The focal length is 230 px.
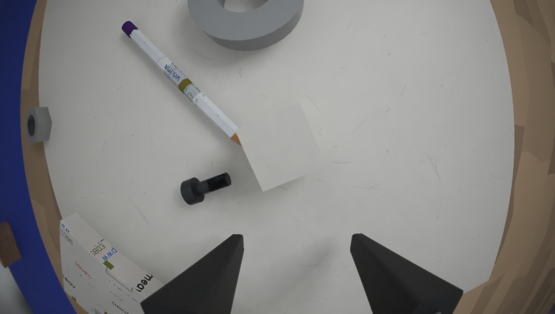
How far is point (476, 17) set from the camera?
10.2 centimetres

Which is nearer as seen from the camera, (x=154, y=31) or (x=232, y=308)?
(x=154, y=31)

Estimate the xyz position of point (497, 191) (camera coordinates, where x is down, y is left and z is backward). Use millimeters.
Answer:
(29, -183, -124)

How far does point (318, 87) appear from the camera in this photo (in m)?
0.120

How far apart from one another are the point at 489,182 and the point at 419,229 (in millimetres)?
76

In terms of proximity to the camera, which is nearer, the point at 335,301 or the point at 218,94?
the point at 218,94

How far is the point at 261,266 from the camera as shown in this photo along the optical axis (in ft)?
0.464

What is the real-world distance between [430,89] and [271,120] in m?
0.105

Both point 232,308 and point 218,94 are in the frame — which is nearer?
point 218,94

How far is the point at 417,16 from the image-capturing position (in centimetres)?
10.8

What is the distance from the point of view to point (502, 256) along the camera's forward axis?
5.31 inches

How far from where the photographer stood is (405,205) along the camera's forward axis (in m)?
0.129

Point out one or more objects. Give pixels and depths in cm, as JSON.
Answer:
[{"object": "pencil", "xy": [182, 82], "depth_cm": 11.6}, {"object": "bolt", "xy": [197, 189], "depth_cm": 12.2}, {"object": "nut", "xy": [40, 124], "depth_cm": 12.0}]

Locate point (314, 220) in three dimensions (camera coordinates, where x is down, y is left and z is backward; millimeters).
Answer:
(39, -23, -134)

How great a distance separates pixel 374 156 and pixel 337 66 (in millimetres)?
56

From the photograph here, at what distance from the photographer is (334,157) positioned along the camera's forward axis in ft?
0.415

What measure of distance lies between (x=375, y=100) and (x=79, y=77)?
0.719ft

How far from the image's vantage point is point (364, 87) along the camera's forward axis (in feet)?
0.390
